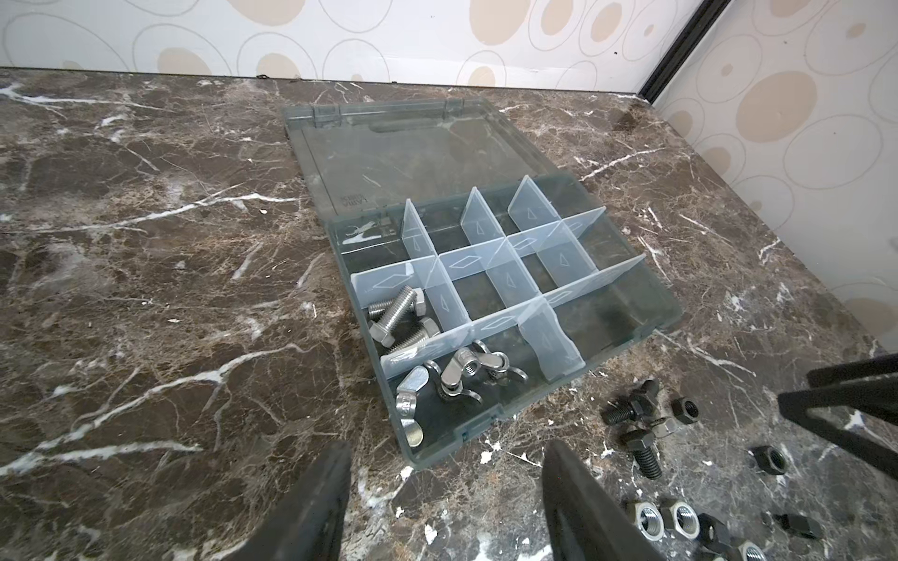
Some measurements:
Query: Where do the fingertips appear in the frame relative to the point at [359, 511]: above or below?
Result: above
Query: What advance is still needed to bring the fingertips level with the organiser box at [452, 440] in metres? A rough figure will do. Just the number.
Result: 0.08
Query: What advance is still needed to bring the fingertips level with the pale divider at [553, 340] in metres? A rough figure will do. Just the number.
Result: 0.16
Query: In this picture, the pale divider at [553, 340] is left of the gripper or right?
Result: right
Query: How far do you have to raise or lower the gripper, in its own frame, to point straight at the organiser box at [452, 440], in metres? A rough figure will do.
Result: 0.09 down
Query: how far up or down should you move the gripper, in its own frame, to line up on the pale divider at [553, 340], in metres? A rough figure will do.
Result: 0.08 down
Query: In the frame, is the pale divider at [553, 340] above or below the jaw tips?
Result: above
